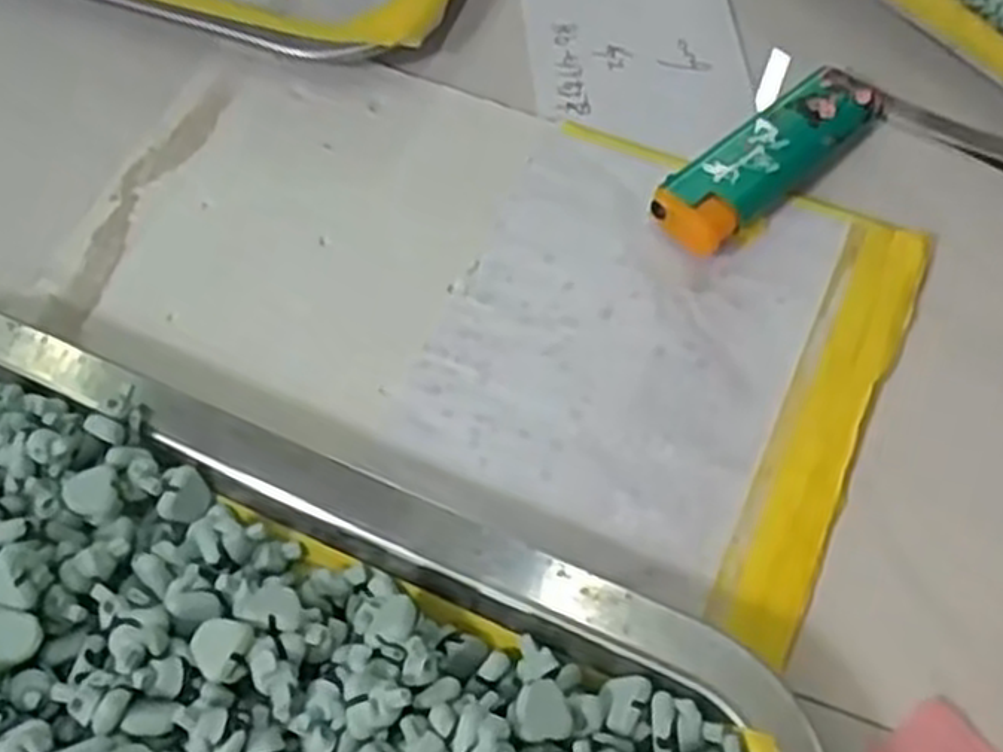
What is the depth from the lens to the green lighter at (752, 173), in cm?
29.7
